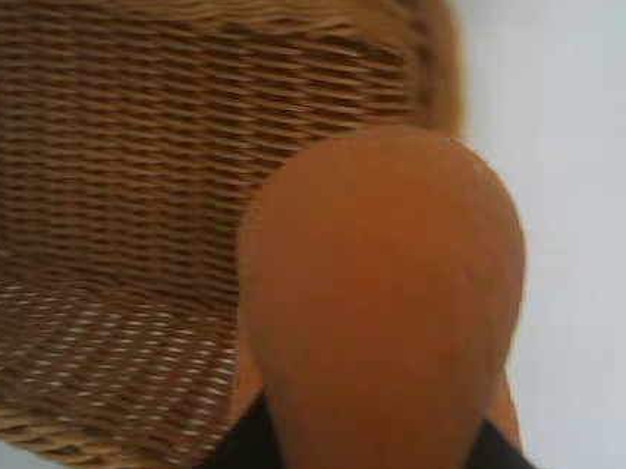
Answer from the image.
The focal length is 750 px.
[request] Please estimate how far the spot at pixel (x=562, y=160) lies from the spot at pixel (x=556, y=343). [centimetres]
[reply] About 6.9 centimetres.
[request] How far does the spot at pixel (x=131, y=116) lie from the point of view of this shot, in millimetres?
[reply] About 319 millimetres.
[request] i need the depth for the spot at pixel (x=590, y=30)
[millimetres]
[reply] About 250 millimetres.
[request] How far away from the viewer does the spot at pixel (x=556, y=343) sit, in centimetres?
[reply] About 27.8 centimetres.
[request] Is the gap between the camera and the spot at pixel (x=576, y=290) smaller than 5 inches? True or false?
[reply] False.
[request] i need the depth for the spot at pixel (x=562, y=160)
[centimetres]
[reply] About 26.2 centimetres.
